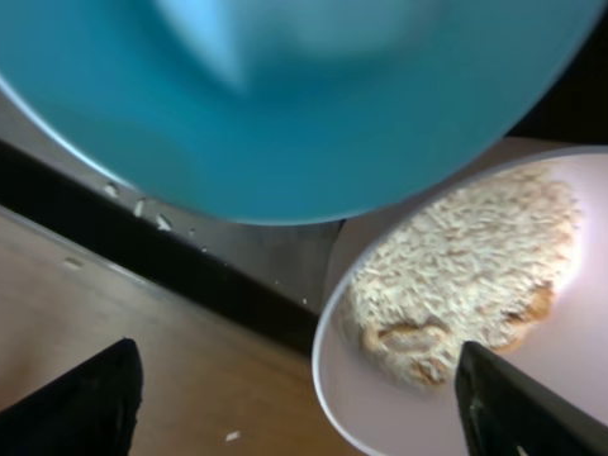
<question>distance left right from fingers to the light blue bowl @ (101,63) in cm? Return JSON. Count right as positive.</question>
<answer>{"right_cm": -4.7}</answer>
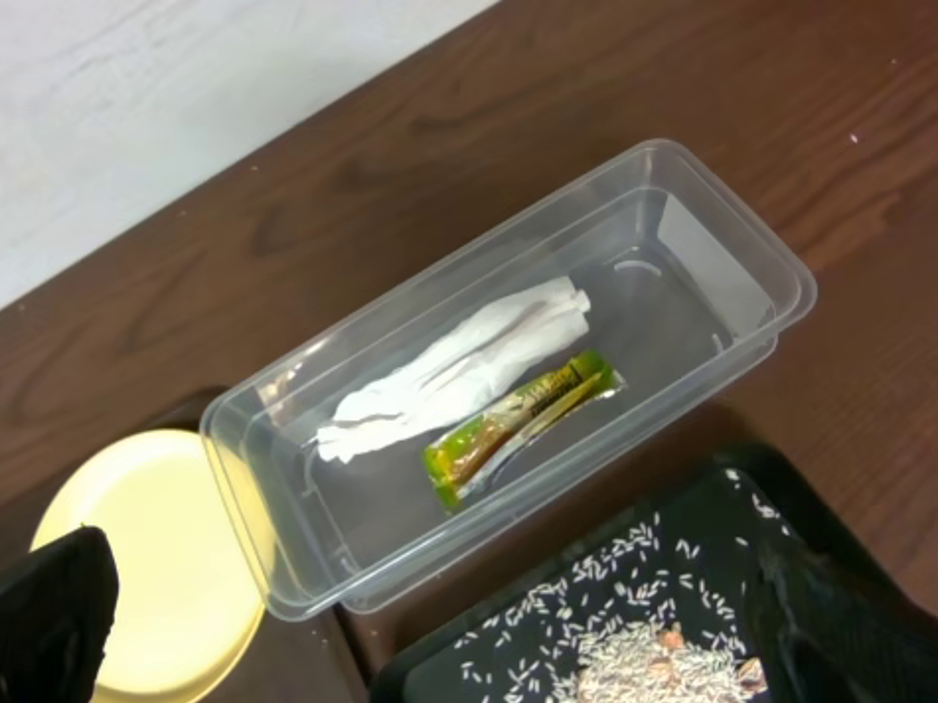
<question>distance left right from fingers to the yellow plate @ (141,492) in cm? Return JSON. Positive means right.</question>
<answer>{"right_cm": -20.9}</answer>
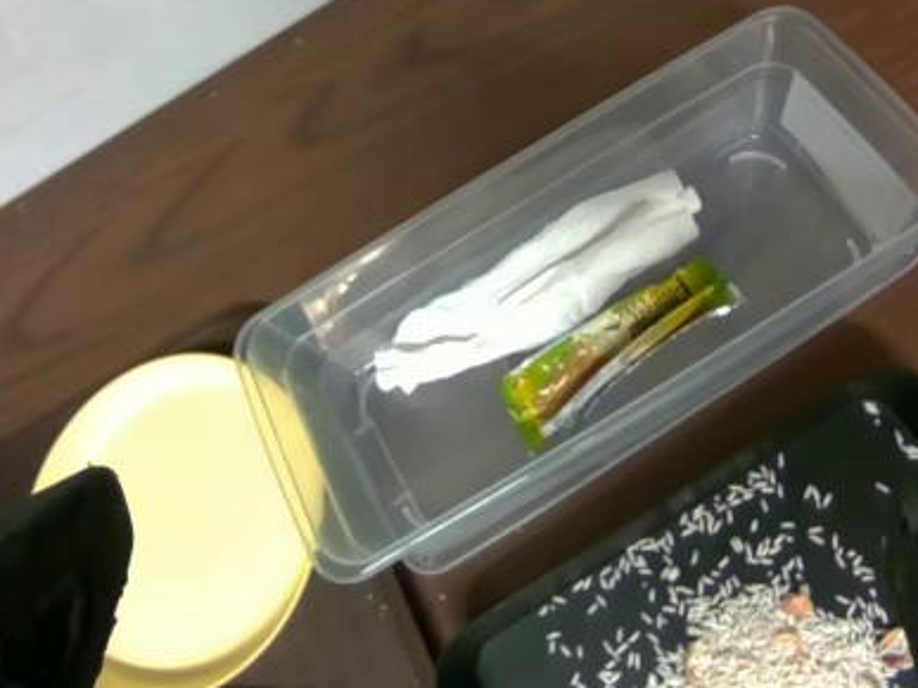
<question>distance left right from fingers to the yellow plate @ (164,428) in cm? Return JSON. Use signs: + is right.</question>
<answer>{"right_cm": -20.7}</answer>
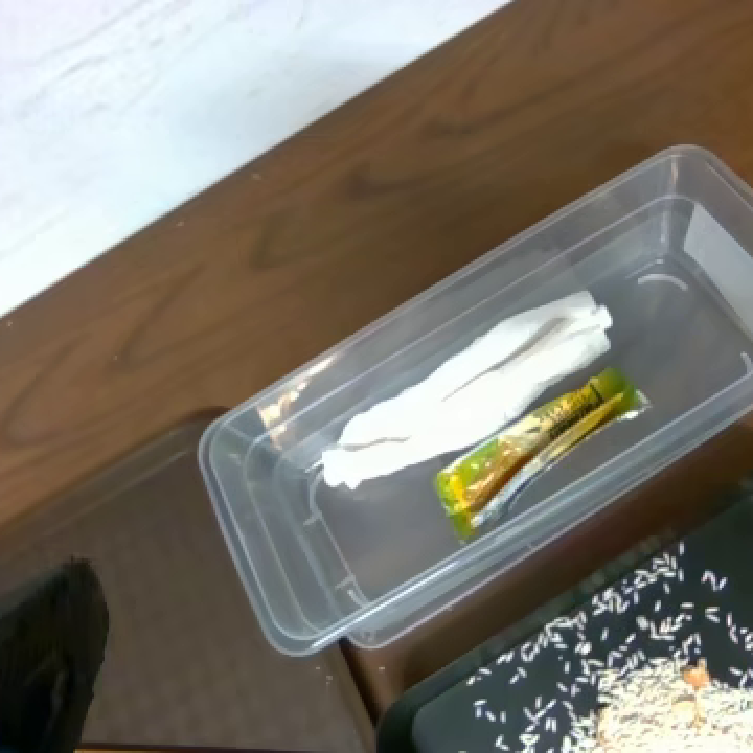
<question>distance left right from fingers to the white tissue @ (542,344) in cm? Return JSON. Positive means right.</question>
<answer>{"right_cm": 6.6}</answer>
